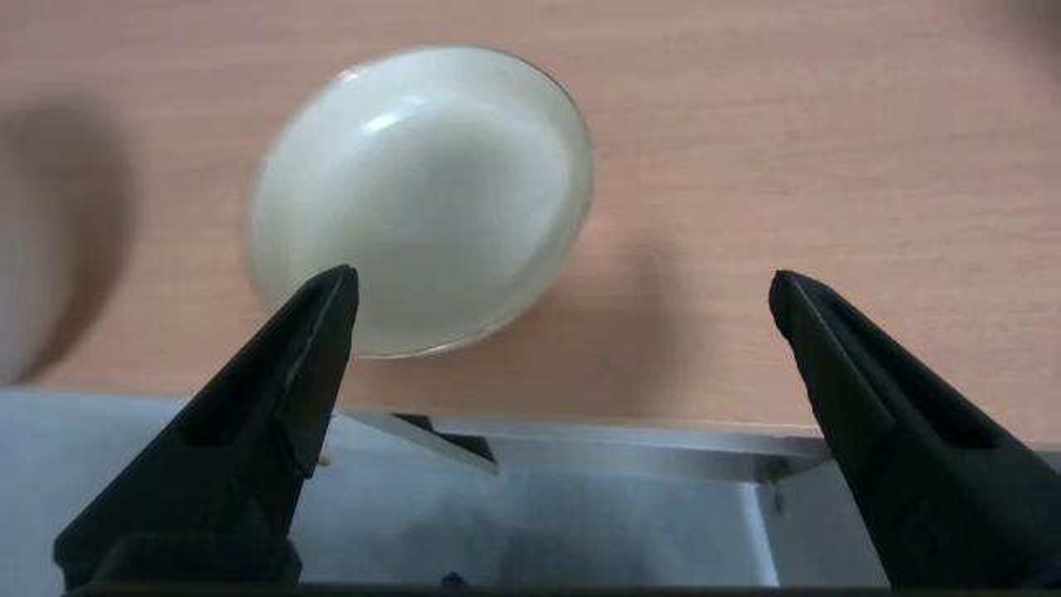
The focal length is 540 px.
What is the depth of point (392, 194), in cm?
25.2
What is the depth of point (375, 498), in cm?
100.2
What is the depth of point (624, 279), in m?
0.22
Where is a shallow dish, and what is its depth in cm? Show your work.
Location: (423, 199)
Endpoints: (251, 202), (589, 202)
Span in the image = 589 - 251 = 338 px
Real span ≈ 14.4 cm
Depth = focal length × real span / span in the image = 540 × 14.4 / 338 = 23.0 cm
